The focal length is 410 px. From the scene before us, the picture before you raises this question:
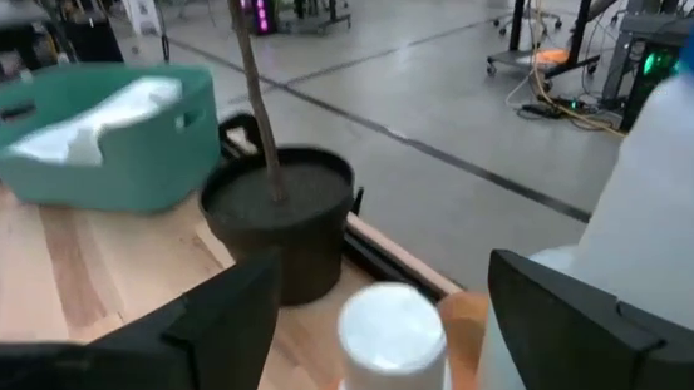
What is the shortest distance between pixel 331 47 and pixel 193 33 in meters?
2.130

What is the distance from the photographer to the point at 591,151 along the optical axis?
219.4 cm

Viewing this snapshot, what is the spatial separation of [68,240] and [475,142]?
221.0 centimetres

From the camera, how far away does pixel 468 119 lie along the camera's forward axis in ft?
8.587

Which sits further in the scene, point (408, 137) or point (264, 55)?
point (264, 55)

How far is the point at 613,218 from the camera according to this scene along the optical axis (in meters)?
0.105

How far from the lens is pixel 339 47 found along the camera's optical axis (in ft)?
14.013

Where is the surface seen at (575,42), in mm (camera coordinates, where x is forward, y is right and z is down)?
(2812, 1586, -1063)

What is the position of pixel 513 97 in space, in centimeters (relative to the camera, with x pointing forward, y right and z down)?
(282.4, 115.9, -67.9)

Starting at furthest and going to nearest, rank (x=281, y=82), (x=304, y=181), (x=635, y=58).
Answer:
(x=281, y=82) > (x=635, y=58) > (x=304, y=181)

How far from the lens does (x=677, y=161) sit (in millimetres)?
89

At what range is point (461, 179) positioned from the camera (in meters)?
2.044

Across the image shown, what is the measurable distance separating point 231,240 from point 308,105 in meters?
2.821

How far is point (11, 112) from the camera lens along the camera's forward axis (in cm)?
52.6

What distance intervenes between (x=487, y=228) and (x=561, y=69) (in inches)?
69.72

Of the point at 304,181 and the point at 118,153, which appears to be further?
the point at 118,153

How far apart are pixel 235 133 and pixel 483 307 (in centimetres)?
45.9

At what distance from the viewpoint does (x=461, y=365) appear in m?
0.264

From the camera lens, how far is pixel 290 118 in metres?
2.864

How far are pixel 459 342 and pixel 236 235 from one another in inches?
6.45

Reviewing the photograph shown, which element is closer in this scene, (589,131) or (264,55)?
(589,131)

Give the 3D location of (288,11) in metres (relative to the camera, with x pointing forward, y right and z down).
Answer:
(5.116, -0.742, -2.301)

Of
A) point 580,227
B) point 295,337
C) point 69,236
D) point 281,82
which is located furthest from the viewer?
point 281,82
